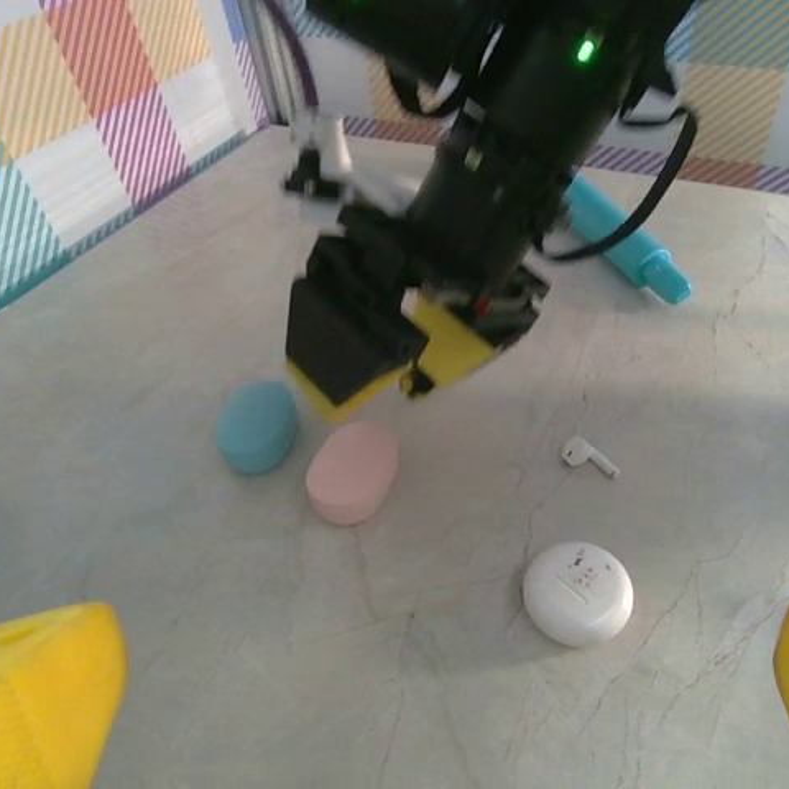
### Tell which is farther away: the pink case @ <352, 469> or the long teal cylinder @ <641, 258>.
The long teal cylinder.

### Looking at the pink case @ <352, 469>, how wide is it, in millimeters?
44 mm.

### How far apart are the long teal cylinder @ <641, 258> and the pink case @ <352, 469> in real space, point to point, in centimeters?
26.3 cm.

